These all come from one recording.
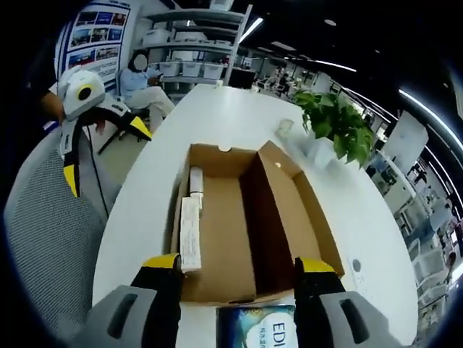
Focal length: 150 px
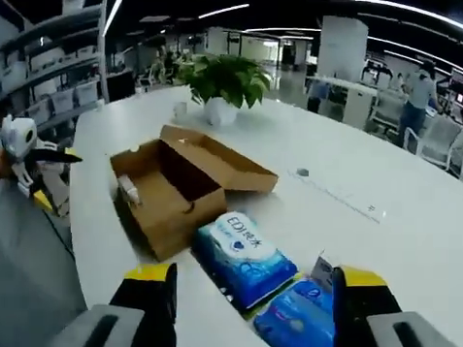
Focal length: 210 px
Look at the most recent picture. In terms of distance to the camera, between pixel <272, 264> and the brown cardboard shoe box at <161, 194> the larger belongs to the brown cardboard shoe box at <161, 194>.
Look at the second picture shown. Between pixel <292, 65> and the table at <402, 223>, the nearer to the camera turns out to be the table at <402, 223>.
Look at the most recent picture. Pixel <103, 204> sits 17.4 in from the camera.
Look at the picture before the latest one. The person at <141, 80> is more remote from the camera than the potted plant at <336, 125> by 29.9 in.
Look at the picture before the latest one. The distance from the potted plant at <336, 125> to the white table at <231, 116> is 19.0 in.
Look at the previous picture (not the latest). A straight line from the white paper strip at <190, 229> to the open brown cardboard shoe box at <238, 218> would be 5.0 in long.
